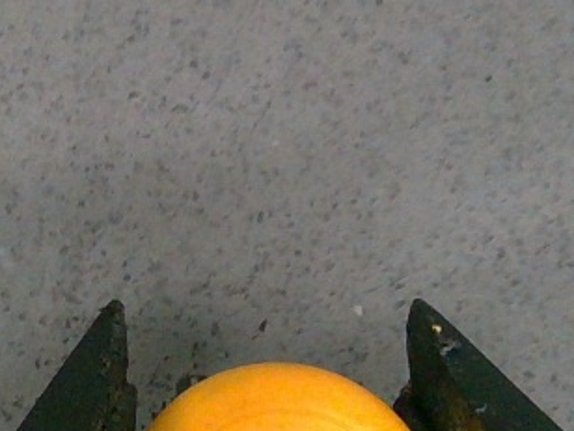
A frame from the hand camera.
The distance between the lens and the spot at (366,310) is 21 cm.
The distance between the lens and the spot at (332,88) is 24 cm.
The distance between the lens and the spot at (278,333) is 20 cm.
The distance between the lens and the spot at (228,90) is 23 cm.
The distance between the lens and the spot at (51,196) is 19 cm.
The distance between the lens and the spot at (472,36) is 27 cm.
